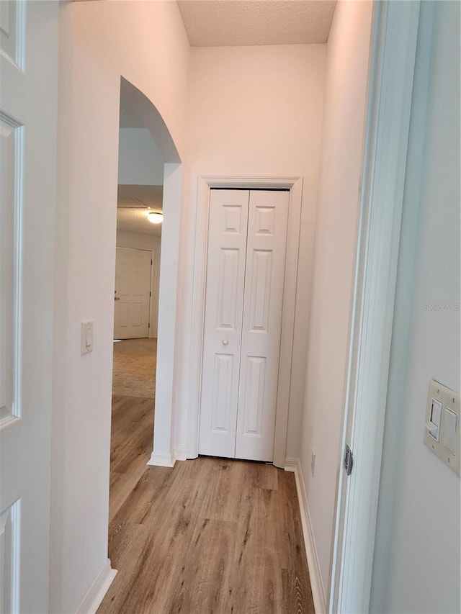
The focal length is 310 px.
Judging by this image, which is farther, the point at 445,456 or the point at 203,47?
the point at 203,47

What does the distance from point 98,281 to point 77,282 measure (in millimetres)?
136

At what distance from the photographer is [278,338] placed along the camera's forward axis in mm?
2359

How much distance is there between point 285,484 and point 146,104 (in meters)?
2.46

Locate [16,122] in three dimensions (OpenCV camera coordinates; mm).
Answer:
(-430, -371, 633)

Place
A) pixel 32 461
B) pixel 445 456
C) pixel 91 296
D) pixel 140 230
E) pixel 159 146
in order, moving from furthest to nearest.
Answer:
pixel 140 230, pixel 159 146, pixel 91 296, pixel 32 461, pixel 445 456

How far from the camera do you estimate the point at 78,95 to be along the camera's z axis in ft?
3.29

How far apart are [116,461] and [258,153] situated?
8.17ft

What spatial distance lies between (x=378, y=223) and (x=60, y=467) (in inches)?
46.2

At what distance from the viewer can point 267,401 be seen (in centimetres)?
240

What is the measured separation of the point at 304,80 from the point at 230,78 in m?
0.52

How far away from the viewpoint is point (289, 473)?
7.56 feet

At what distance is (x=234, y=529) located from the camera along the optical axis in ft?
5.71

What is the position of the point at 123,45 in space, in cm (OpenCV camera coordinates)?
(-43, -106, 127)

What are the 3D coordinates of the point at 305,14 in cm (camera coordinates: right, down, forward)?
(46, -179, 193)

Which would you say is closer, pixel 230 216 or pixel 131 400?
pixel 230 216

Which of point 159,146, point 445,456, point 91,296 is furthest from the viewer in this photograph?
point 159,146

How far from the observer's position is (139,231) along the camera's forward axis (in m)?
6.66

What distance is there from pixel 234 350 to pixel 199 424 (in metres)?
0.64

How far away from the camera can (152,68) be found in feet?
5.22

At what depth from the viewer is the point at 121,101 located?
2240 mm

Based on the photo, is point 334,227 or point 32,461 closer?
point 32,461

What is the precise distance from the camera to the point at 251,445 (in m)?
2.42
